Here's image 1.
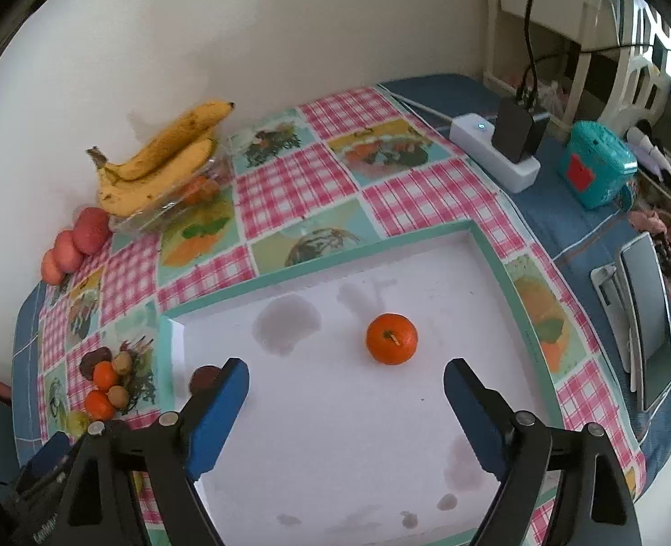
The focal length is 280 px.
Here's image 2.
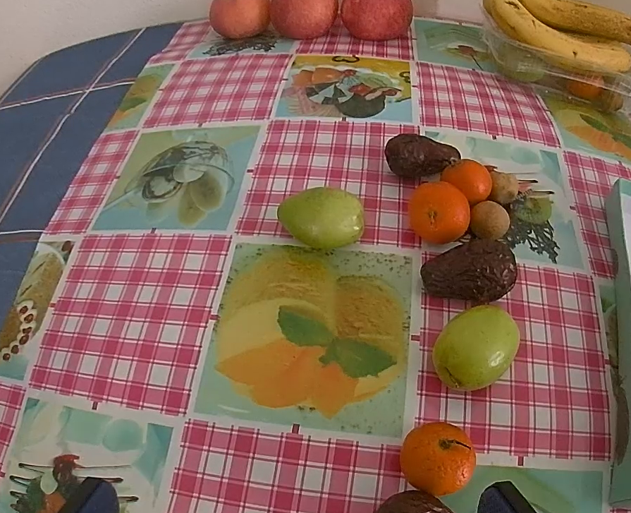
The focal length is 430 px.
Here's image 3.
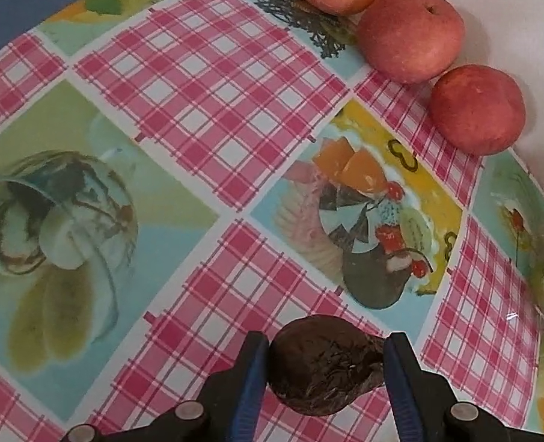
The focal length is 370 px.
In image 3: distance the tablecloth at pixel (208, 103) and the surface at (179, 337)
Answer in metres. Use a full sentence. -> The 3D distance between the tablecloth at pixel (208, 103) and the surface at (179, 337) comes to 0.117 m.
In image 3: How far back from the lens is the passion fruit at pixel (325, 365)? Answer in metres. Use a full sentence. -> Seen from the camera, the passion fruit at pixel (325, 365) lies at a depth of 0.107 m.
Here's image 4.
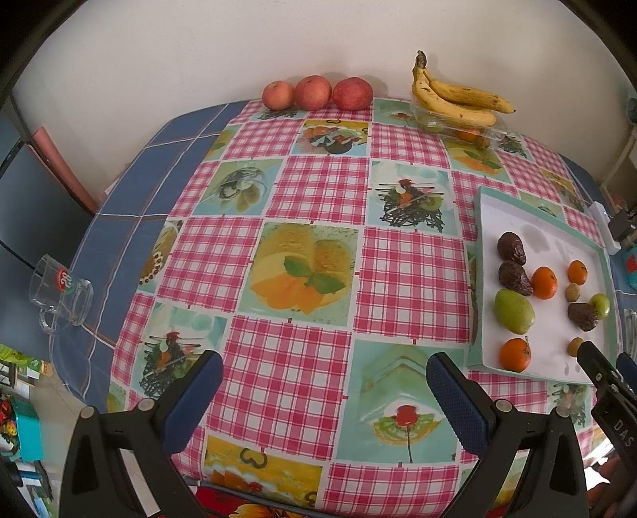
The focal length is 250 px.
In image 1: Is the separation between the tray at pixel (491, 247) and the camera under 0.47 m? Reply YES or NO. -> YES.
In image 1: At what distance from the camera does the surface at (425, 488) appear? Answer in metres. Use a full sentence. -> The surface at (425, 488) has a depth from the camera of 0.148 m.
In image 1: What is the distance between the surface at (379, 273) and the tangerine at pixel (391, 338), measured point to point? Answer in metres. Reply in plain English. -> Straight-line distance, the surface at (379, 273) to the tangerine at pixel (391, 338): 0.071 m.
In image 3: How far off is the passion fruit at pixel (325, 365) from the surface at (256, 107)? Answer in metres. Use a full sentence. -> The surface at (256, 107) and the passion fruit at pixel (325, 365) sit about 0.143 m from each other.
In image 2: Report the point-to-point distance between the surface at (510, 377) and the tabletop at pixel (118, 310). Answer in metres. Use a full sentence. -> From the surface at (510, 377) to the tabletop at pixel (118, 310) it is 0.247 m.
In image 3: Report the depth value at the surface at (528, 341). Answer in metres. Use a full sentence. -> The surface at (528, 341) has a depth from the camera of 0.230 m.
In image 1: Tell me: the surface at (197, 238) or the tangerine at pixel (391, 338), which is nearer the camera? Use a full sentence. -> Weighing the surface at (197, 238) against the tangerine at pixel (391, 338) for camera distance, the nearer is the tangerine at pixel (391, 338).
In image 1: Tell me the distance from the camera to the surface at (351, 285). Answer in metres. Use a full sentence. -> The surface at (351, 285) sits 0.234 m from the camera.
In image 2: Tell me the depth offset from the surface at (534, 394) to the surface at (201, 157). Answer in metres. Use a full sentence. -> The front-to-back separation from the surface at (534, 394) back to the surface at (201, 157) is 0.129 m.
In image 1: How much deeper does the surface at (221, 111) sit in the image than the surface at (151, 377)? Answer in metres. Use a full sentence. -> Compared with the surface at (151, 377), the surface at (221, 111) is farther from the lens by 0.048 m.
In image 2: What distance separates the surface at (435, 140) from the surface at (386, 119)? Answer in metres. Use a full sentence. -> The distance from the surface at (435, 140) to the surface at (386, 119) is 0.062 m.
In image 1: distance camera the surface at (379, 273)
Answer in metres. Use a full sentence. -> Along the camera's viewing axis, the surface at (379, 273) is 0.235 m out.
